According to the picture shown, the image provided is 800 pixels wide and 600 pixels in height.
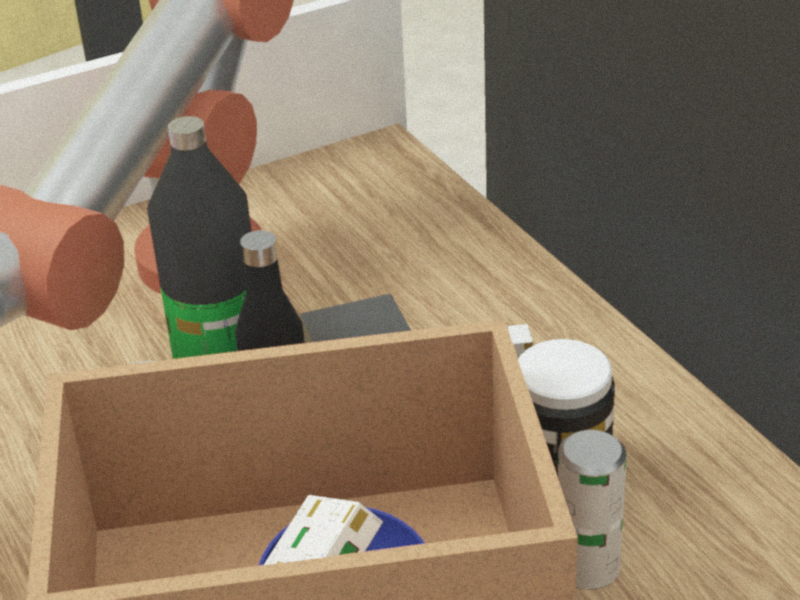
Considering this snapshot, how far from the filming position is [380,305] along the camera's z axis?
1.45 m

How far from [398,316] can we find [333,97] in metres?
0.46

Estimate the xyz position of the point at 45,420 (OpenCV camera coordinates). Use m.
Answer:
(-0.278, 0.095, 1.158)

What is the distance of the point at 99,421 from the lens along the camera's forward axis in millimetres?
1224

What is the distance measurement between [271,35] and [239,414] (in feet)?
1.54

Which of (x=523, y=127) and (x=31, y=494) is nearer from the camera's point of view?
(x=31, y=494)

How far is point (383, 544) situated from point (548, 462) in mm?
196

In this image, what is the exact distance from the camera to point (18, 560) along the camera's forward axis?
4.175 ft

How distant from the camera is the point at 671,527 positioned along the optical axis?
1.27 meters

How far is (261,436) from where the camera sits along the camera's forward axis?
125.7 cm

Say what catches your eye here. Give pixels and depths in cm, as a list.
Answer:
- bottle (198, 244): 126.3 cm

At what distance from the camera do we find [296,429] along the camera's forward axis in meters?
1.26

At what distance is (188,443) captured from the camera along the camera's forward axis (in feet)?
4.10

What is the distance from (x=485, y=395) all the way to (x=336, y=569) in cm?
29.6

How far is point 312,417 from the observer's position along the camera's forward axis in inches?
49.33

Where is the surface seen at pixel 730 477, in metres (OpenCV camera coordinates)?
(0.295, 0.158, 1.316)

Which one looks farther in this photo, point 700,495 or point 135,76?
point 135,76

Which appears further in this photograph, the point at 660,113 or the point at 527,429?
the point at 660,113
